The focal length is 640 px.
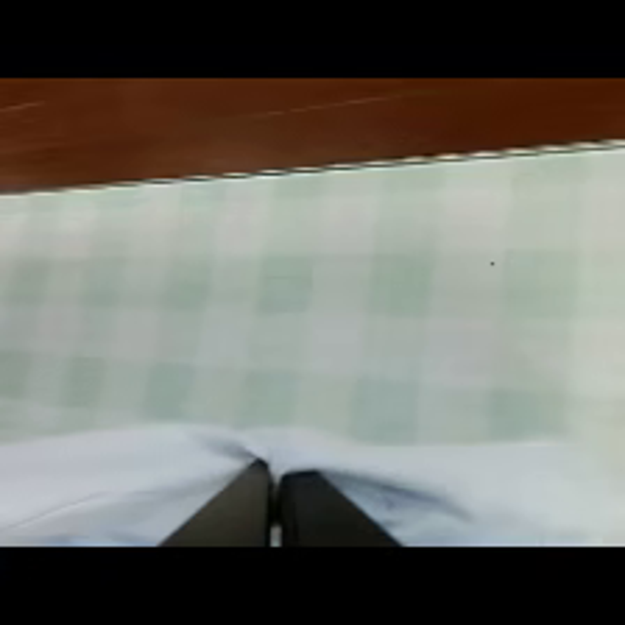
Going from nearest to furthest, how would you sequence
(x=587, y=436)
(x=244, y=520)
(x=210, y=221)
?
(x=244, y=520) → (x=587, y=436) → (x=210, y=221)

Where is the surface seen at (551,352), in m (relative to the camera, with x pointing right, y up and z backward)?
(0.152, -0.003, -0.347)

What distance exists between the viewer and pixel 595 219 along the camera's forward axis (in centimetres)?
35.3

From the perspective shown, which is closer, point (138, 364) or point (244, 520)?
point (244, 520)

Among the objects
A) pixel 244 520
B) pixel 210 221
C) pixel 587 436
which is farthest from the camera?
pixel 210 221

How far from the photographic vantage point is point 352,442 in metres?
0.387

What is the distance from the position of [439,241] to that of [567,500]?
16.3cm

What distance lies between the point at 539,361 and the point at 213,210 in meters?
0.244

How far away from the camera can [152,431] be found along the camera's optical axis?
0.450 meters

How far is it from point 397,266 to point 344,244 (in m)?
0.039

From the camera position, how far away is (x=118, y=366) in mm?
471

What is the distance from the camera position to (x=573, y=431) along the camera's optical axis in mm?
335

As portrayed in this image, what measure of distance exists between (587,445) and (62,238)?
1.337 ft

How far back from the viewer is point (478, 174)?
15.18 inches

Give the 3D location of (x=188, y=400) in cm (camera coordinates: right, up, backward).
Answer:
(-5.7, -3.6, -44.0)

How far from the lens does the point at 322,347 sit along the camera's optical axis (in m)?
0.405

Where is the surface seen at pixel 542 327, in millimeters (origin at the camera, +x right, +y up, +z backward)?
(149, 11, -352)

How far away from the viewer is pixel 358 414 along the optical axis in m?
0.387

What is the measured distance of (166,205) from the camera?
48.1 centimetres

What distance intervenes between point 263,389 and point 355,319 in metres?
0.075

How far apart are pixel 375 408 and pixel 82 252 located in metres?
0.271

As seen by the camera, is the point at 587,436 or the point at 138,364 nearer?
the point at 587,436

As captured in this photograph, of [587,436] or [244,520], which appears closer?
[244,520]
